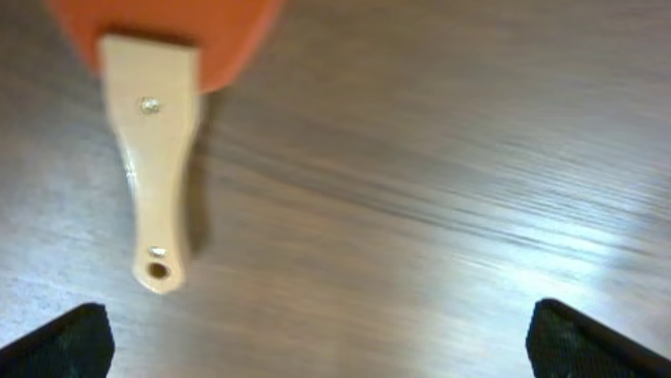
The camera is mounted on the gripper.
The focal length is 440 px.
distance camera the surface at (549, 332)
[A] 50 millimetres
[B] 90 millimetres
[B] 90 millimetres
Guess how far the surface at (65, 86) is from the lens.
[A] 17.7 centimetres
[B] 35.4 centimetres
[A] 17.7 centimetres
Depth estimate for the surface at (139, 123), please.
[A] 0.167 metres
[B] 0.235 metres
[A] 0.167 metres
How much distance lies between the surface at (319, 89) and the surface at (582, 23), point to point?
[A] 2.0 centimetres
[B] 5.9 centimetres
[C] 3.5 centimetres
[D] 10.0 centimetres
[D] 10.0 centimetres
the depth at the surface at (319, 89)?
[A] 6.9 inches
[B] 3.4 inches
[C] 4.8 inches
[A] 6.9 inches
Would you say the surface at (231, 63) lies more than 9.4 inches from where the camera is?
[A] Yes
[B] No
[B] No
